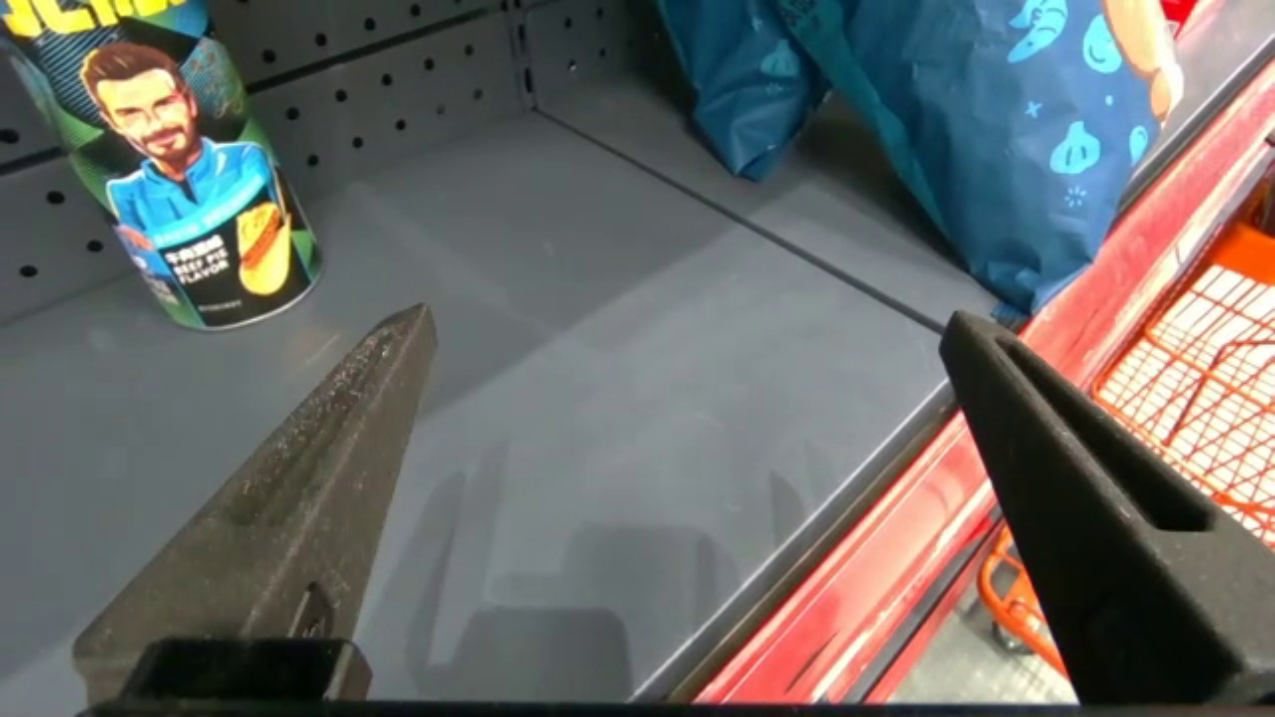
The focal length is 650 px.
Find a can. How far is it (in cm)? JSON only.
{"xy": [122, 60], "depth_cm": 22.3}
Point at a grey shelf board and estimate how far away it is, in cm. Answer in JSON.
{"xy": [680, 389], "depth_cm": 25.6}
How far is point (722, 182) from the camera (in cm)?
34.7
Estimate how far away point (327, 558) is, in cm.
8.4
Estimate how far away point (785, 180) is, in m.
0.348
